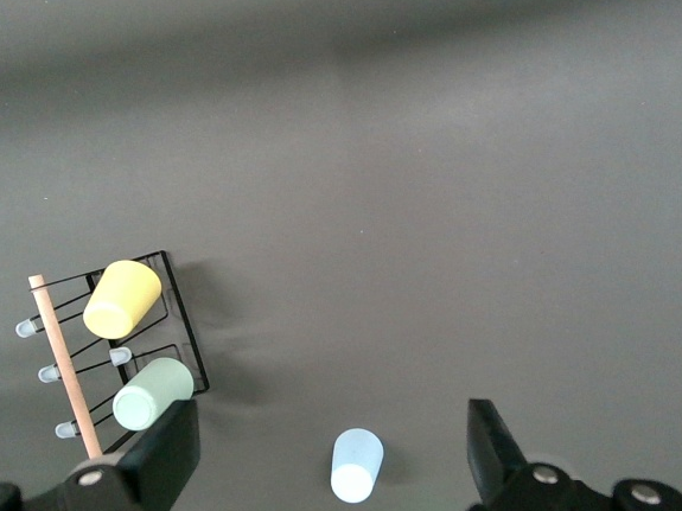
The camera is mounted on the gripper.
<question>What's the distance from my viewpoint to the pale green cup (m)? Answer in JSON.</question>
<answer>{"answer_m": 0.566}</answer>
